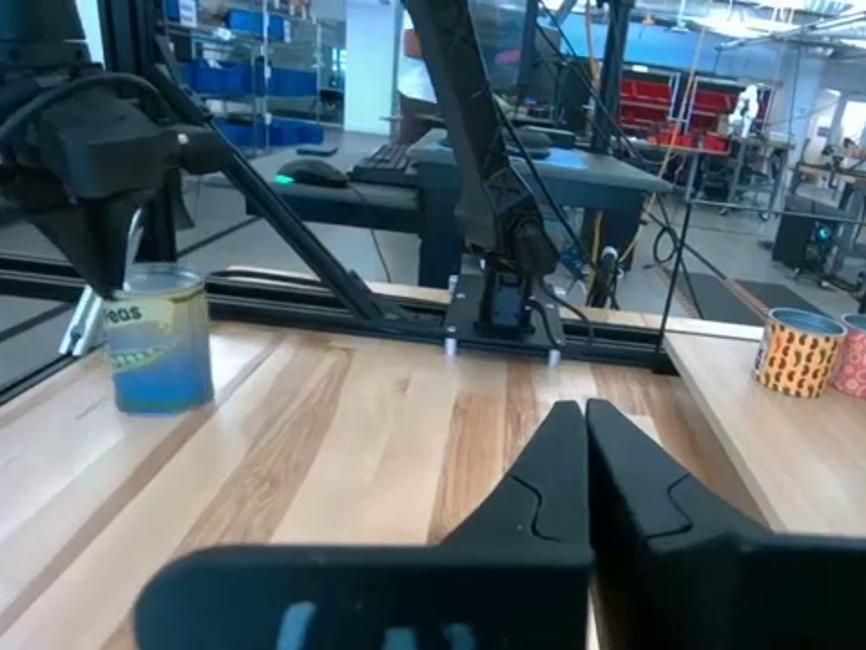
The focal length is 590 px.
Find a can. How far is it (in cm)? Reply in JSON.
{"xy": [156, 328], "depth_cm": 41.3}
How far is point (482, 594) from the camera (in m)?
0.033
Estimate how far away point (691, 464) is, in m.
0.466
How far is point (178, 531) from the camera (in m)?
0.330
